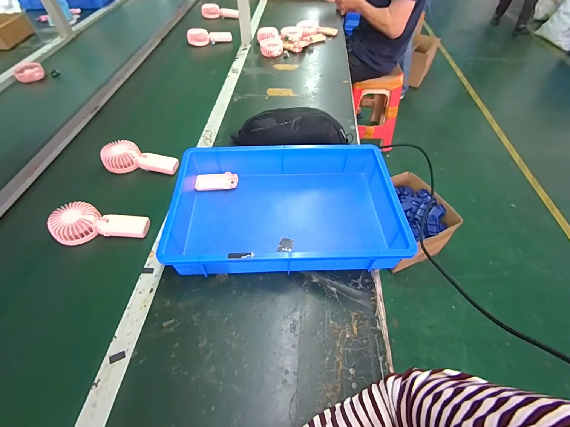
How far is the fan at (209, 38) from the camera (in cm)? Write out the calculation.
Endpoints: (186, 37), (232, 37)
Real span: about 19.3 cm
Span in pixels = 232 - 186 = 46 px
Focal length: about 280 px
Distance = focal length * real span / span in pixels = 280 * 19.3 / 46 = 117.5 cm
